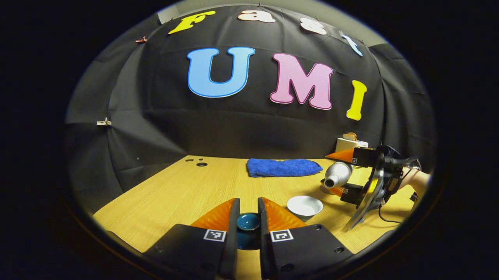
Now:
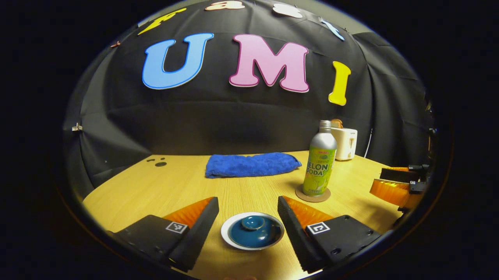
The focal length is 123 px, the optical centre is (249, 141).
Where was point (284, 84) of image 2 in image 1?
[312, 102]
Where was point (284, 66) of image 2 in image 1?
[313, 86]
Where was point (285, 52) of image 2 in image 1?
[314, 73]
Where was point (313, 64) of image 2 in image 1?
[336, 83]
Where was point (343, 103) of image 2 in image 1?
[358, 118]
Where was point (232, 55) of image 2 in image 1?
[272, 73]
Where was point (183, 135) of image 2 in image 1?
[224, 139]
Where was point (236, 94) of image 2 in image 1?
[274, 109]
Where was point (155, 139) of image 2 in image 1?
[196, 141]
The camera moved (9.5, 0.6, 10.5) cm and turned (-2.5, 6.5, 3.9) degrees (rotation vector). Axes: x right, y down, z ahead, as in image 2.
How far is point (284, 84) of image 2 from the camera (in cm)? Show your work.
Same point in image 1: (312, 102)
Lens distortion: too large to triangulate
Estimated depth ≈ 46.4 cm
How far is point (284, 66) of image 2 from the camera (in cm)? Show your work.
Same point in image 1: (313, 86)
Lens distortion: too large to triangulate
Estimated depth ≈ 43.1 cm
